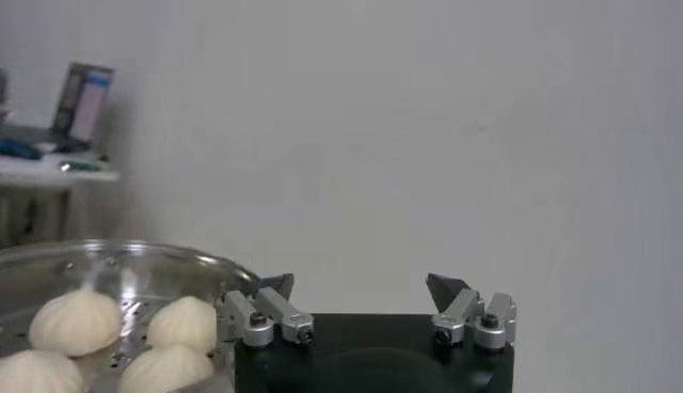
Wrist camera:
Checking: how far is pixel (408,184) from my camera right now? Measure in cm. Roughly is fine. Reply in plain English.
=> 50 cm or so.
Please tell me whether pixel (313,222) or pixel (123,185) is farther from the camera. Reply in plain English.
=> It would be pixel (123,185).
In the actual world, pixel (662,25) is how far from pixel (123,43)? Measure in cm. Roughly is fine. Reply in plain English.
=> That's roughly 126 cm.
